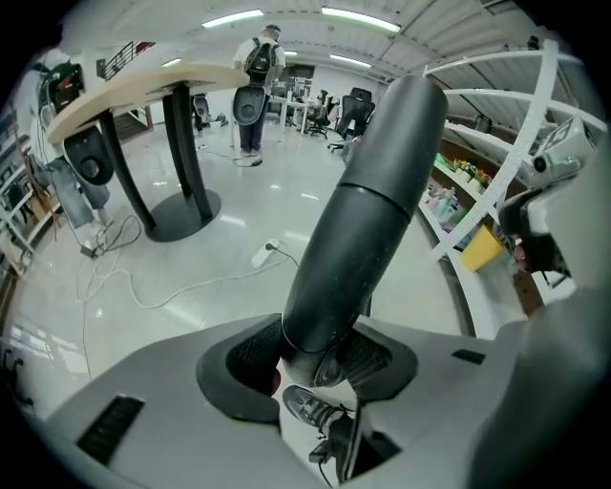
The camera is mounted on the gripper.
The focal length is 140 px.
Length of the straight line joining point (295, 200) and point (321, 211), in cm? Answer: 23.0 cm
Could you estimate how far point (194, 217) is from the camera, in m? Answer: 0.827 m
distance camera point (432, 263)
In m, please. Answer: 0.975 m
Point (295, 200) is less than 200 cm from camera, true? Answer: yes
